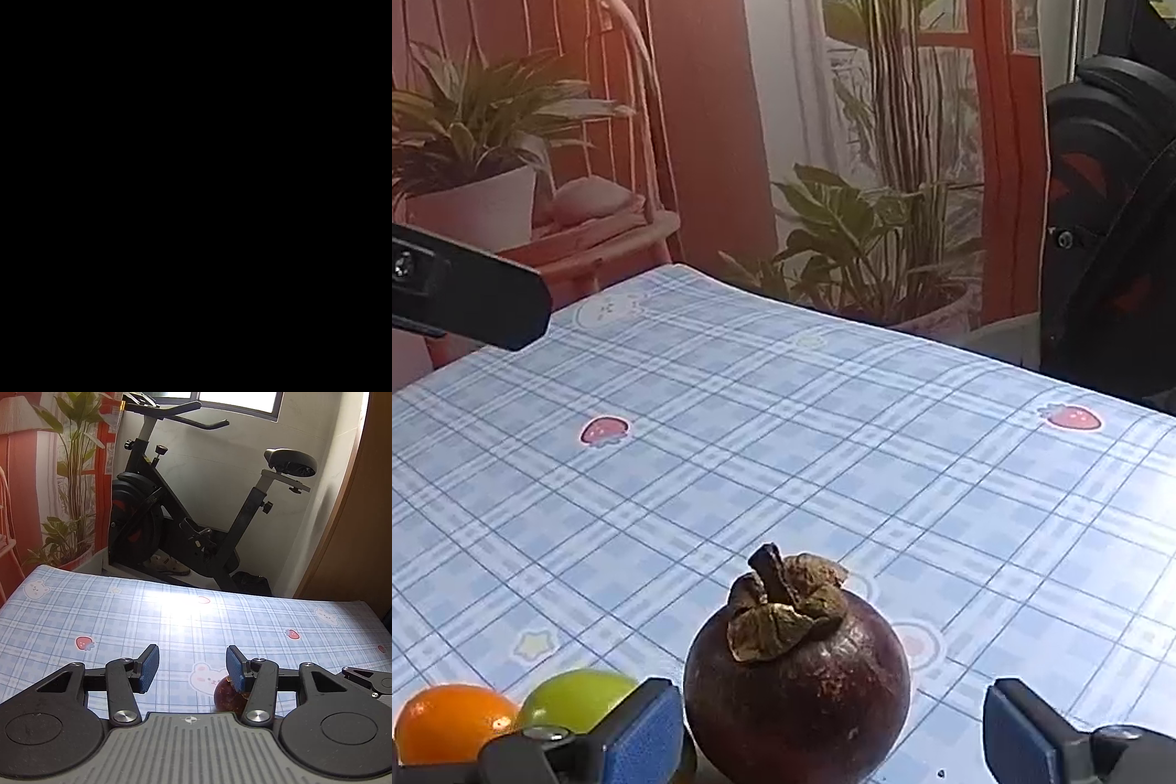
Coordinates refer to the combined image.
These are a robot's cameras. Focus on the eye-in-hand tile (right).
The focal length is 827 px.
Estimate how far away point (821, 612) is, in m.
0.200
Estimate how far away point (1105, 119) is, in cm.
101.4
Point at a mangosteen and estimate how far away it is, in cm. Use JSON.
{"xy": [796, 688], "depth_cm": 19.5}
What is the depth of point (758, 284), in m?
0.985
